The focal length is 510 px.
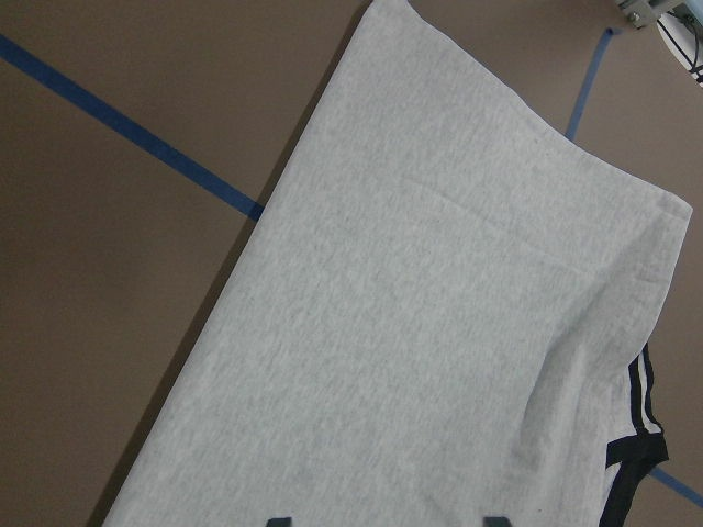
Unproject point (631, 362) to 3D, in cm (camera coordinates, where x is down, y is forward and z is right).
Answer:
(8.1, 42.7, 23.3)

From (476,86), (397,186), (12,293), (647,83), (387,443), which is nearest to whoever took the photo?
(12,293)

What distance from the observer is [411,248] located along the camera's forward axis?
34.2 cm

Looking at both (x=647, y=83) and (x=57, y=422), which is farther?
(x=647, y=83)

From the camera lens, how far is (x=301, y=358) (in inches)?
11.62

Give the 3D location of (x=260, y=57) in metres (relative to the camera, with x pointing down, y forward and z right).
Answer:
(-0.127, 0.310, -0.055)

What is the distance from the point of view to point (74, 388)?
24.3 cm

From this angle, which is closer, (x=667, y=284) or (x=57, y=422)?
(x=57, y=422)

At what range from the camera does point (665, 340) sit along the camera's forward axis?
1.517 ft

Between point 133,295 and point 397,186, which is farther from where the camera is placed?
point 397,186

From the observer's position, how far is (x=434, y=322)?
0.342 meters

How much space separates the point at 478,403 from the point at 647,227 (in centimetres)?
25.2

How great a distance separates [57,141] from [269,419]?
0.593 ft

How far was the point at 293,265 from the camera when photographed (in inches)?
11.76

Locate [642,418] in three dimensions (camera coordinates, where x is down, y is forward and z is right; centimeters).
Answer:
(12.8, 42.8, 24.4)

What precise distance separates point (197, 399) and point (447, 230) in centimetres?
19.8

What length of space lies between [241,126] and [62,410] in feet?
0.577

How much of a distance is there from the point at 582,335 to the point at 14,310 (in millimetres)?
383

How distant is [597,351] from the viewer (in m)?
0.413

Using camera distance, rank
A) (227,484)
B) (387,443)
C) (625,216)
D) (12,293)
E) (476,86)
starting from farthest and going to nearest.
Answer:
1. (625,216)
2. (476,86)
3. (387,443)
4. (227,484)
5. (12,293)

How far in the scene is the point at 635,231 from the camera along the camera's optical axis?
457mm

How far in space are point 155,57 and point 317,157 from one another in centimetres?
10.5

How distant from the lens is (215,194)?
0.286 metres
